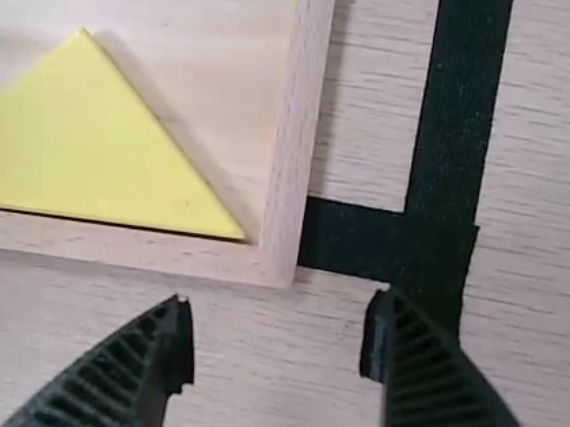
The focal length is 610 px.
A straight line from the black tape strip at column 468, row 95 to the spot at column 35, row 175 would be 5 inches long.
From where the picture was taken, the spot at column 209, row 347 is about 6 inches away.
The yellow triangle at column 76, row 148 is at a depth of 6 inches.
The distance between the lens and the black tape strip at column 468, row 95 is 7 inches.
Measured from the camera, the farther of the spot at column 524, row 255 and the spot at column 106, row 400 is the spot at column 524, row 255.
From the yellow triangle at column 76, row 148 to the spot at column 249, row 283 it is 2 inches.
The segment joining the spot at column 209, row 347 and the spot at column 524, row 255 has a length of 3 inches.
